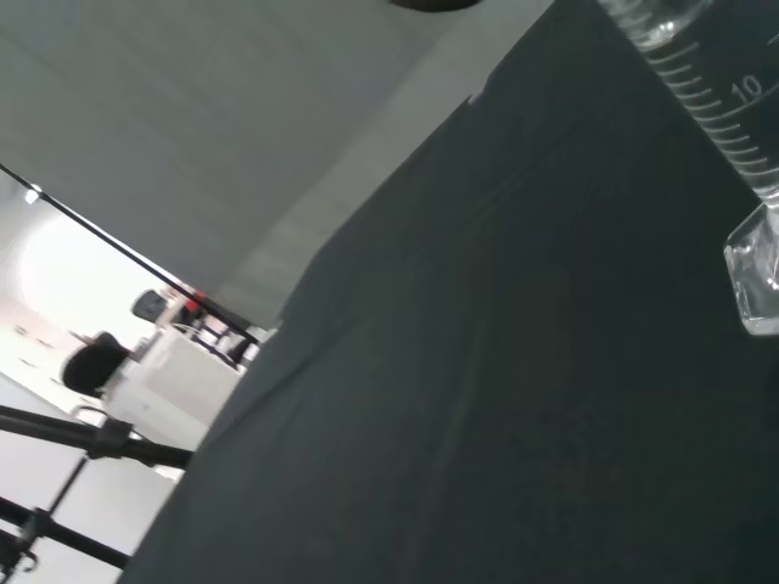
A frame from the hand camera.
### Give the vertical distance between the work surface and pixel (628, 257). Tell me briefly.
It's 0.0 cm up.

